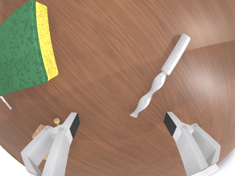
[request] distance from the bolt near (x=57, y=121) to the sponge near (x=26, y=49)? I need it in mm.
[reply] The distance from the bolt near (x=57, y=121) to the sponge near (x=26, y=49) is 85 millimeters.
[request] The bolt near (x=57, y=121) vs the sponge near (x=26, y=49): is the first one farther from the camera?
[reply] Yes
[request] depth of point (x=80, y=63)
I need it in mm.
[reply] The range from the camera to point (x=80, y=63) is 90 millimeters.
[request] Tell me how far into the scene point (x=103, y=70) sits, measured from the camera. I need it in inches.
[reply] In camera coordinates, point (x=103, y=70) has a depth of 3.7 inches.
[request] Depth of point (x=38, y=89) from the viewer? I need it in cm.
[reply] Point (x=38, y=89) lies at roughly 9.8 centimeters from the camera.
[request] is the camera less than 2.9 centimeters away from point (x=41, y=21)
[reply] No
